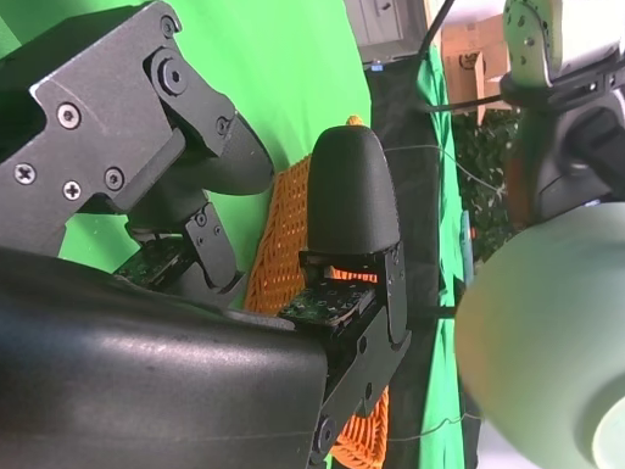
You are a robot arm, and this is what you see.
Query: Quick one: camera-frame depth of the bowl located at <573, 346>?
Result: 9.8 in
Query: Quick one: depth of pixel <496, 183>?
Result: 152.2 in
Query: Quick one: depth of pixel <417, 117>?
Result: 45.6 in
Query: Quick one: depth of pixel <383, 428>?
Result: 16.9 in
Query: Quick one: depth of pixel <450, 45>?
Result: 86.1 in
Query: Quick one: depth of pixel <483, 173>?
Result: 153.3 in
